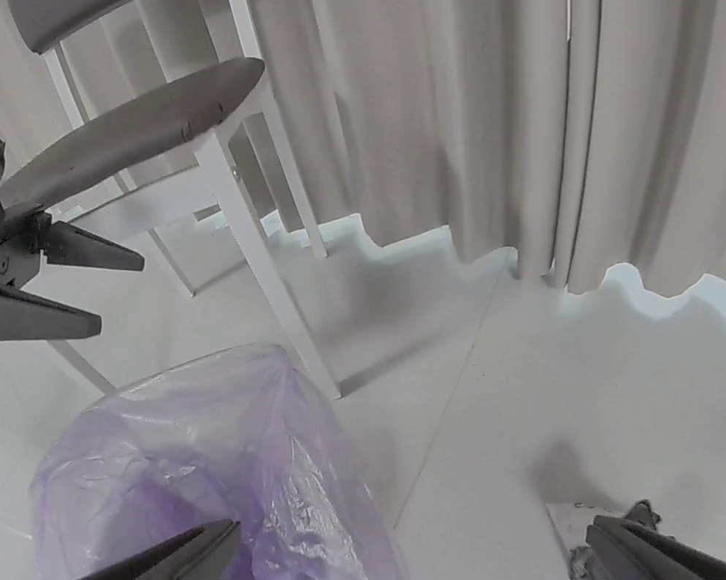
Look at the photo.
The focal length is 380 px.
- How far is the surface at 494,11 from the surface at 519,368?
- 51.8 cm
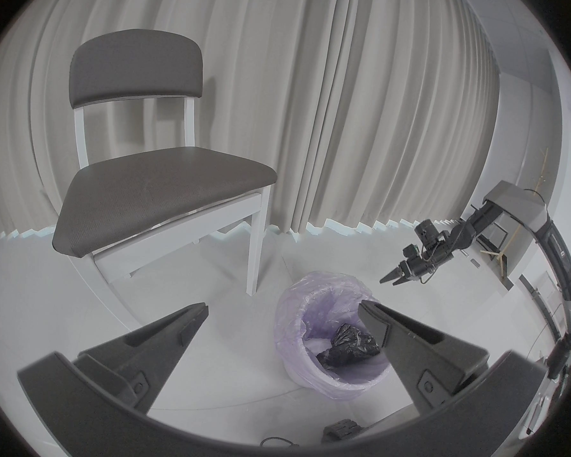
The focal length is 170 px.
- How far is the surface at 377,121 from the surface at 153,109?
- 101.1 cm
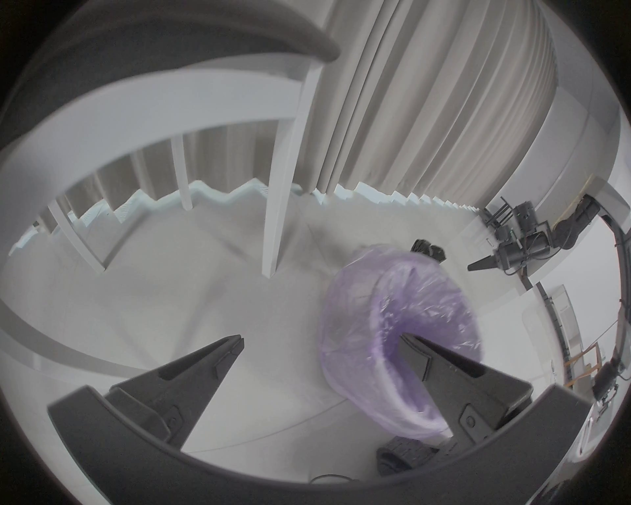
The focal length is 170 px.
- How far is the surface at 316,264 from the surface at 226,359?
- 42.4 cm
